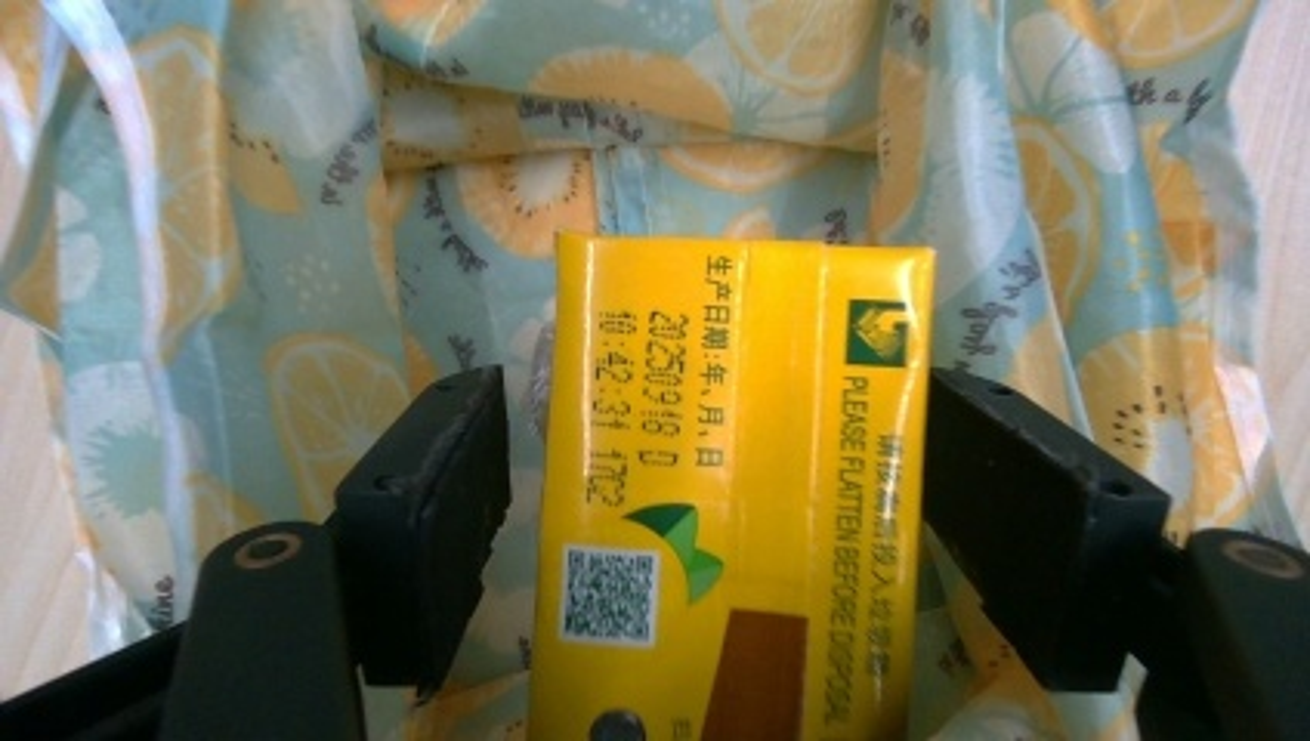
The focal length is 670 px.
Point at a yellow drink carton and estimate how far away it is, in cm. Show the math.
Position in the image: (736, 464)
Opposite edges: (544, 483), (918, 504)
Size in pixels = sqrt((918 - 544)^2 + (504 - 483)^2) = 375 px
Real size: about 4.5 cm
Depth = focal length * real size / size in pixels = 670 * 4.5 / 375 = 8.0 cm
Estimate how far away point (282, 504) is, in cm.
11.1
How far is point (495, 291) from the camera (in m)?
0.175
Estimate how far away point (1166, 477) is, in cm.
11.9
